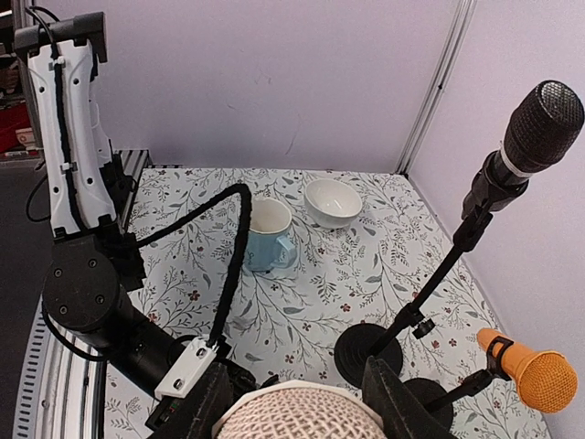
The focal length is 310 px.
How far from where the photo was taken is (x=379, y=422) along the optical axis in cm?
6.6

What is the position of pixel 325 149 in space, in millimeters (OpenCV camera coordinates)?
(89, -188, 849)

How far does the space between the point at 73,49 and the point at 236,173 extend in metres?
0.48

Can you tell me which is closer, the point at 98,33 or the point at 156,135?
the point at 98,33

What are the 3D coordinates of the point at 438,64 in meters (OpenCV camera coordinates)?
(0.380, -0.401, 0.692)

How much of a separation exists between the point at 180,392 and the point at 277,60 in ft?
2.21

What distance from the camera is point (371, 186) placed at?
2.383ft

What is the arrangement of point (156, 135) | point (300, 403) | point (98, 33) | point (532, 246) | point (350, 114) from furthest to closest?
1. point (350, 114)
2. point (156, 135)
3. point (532, 246)
4. point (98, 33)
5. point (300, 403)

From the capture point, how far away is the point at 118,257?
0.25 metres

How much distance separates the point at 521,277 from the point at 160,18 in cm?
90.9

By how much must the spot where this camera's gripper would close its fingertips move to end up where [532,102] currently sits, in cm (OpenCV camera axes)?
(14.1, -12.1, 4.6)

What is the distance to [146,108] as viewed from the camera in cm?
66.5

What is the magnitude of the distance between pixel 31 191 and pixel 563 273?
108.3 centimetres

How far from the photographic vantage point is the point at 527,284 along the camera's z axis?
481 millimetres

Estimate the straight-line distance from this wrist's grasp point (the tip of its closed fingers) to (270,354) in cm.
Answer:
34.3

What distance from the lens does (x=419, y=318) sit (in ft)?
1.08

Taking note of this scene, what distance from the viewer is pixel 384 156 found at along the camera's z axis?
0.90 m

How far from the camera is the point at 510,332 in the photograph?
484mm

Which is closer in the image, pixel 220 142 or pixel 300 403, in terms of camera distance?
pixel 300 403

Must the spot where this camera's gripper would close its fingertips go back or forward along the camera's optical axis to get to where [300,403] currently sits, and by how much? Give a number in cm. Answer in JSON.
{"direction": "back", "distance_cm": 2.5}

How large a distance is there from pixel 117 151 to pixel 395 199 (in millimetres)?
706

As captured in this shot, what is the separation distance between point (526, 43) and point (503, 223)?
1.260 feet

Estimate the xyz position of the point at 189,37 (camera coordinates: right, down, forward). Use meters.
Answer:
(-0.224, -0.386, 0.570)

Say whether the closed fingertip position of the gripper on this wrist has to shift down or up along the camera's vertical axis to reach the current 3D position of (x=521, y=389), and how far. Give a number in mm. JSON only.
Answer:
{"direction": "down", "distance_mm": 84}

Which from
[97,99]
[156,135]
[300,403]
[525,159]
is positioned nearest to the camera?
[300,403]

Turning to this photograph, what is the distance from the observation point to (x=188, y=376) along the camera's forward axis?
0.15m

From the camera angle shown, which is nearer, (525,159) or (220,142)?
(525,159)
